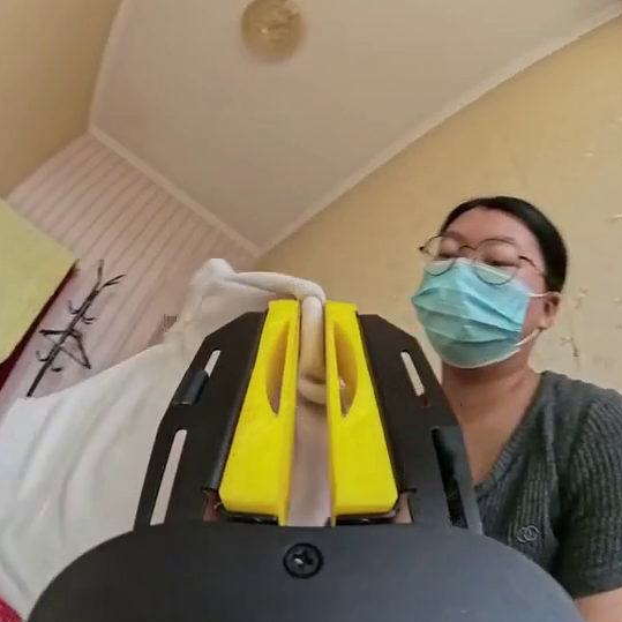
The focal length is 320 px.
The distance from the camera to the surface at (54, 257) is 228 centimetres.
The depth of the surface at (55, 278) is 226 centimetres.
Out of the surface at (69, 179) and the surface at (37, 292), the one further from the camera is the surface at (69, 179).
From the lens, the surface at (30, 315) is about 203 centimetres away.
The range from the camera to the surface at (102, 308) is 266 centimetres.
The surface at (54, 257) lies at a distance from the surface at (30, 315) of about 55 centimetres.
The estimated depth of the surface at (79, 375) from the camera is 234 centimetres.
